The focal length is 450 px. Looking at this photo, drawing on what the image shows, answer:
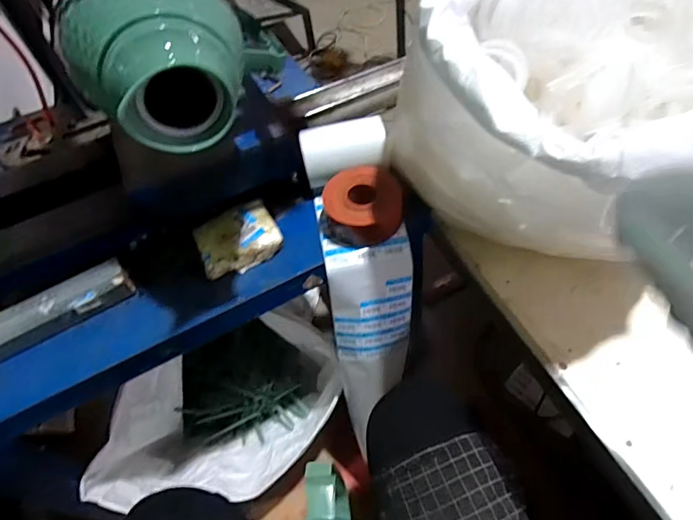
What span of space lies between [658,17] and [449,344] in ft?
2.702

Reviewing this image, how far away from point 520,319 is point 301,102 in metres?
0.427

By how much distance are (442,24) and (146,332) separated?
17.88 inches

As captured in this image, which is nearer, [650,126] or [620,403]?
[650,126]

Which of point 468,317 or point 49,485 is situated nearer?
point 468,317

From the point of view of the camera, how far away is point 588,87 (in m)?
0.373

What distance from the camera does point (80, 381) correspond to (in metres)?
0.521

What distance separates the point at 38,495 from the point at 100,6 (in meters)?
1.279

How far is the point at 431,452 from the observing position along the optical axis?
17.61 inches

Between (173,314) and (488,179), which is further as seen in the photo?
(173,314)

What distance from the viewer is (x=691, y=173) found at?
246 mm

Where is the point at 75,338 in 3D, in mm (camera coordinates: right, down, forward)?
(-308, 88, 541)

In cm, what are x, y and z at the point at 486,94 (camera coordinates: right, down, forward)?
(10.6, -12.6, 32.8)

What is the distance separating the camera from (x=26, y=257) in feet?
1.832

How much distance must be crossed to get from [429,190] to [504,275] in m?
0.159

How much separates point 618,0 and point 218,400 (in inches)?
38.11

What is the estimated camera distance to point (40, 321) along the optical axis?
53.9 cm

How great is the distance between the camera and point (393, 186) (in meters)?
0.572

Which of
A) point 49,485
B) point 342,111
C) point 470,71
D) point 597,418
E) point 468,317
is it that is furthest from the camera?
point 49,485

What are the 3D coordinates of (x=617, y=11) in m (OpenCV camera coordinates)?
(0.255, -0.233, 0.396)

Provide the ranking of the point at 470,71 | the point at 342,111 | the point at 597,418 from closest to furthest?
the point at 470,71 → the point at 597,418 → the point at 342,111

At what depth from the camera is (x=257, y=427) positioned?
89.8cm

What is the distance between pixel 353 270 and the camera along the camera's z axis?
56.8 cm
